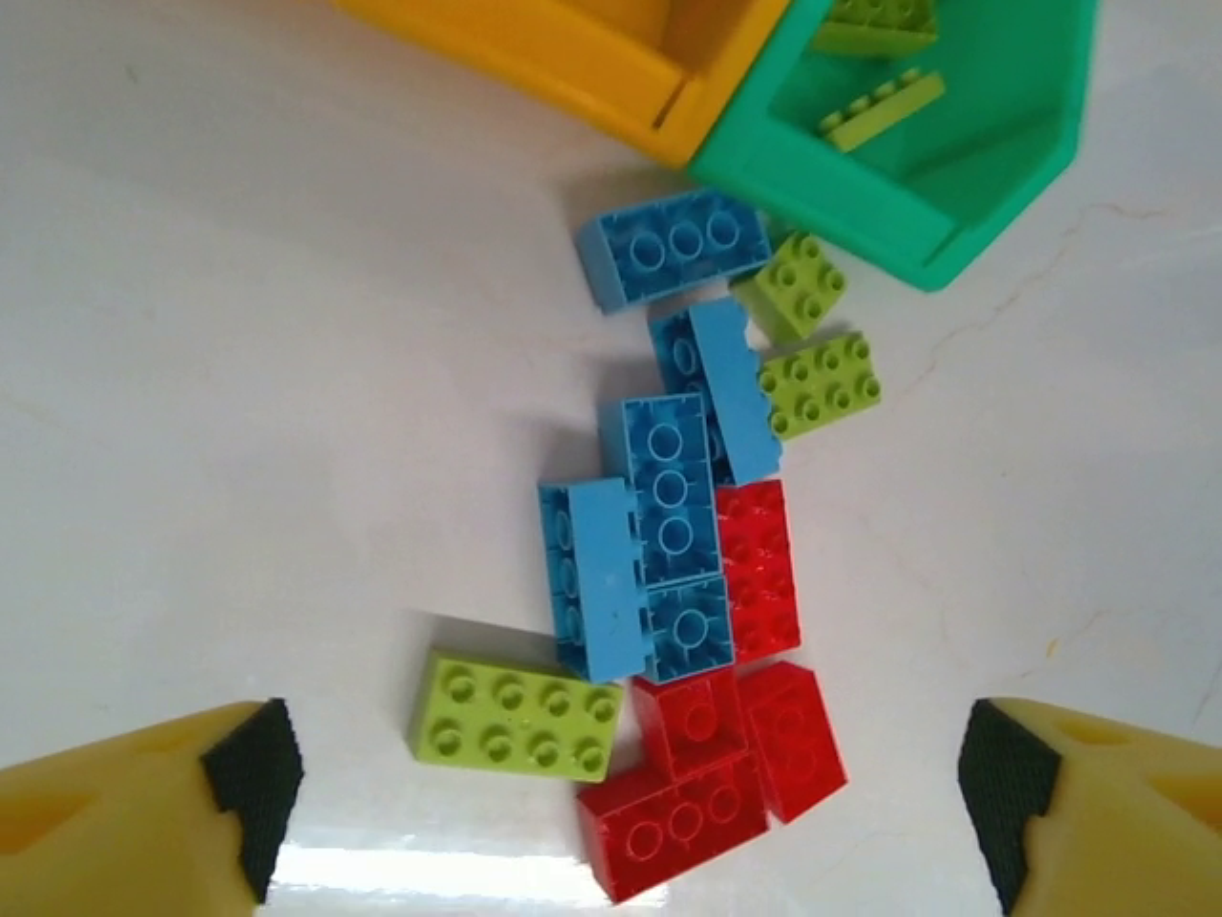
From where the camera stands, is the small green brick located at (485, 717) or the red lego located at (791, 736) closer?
The small green brick sits closer.
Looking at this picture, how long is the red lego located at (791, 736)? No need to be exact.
My estimate is 53 millimeters.
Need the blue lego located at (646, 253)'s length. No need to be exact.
68 millimeters end to end.
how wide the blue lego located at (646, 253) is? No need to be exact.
About 31 millimeters.
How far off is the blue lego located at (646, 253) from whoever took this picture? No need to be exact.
I'd estimate 260 millimeters.
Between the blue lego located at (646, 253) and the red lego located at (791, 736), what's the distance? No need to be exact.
The distance is about 182 millimeters.
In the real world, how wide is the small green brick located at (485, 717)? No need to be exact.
Close to 31 millimeters.
